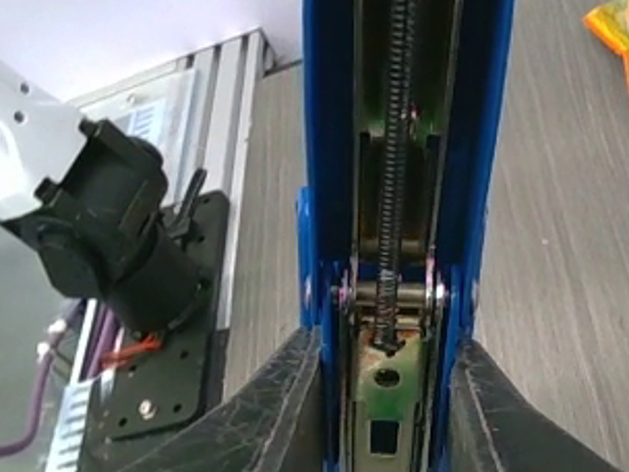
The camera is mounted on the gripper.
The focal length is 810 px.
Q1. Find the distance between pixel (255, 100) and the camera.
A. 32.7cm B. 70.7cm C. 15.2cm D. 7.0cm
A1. B.

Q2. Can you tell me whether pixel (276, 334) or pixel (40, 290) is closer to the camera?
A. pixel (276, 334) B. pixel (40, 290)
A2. A.

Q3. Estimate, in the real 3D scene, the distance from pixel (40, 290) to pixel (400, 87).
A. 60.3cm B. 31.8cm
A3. A.

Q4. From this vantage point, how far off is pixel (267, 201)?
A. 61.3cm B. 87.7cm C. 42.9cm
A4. A.

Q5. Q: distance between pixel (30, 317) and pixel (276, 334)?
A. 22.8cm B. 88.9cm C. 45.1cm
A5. A.

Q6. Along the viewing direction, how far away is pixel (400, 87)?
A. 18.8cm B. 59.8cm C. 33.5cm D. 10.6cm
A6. D.

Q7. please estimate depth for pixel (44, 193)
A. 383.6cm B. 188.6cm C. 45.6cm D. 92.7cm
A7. C.

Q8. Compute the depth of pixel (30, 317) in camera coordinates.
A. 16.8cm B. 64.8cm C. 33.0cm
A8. B.

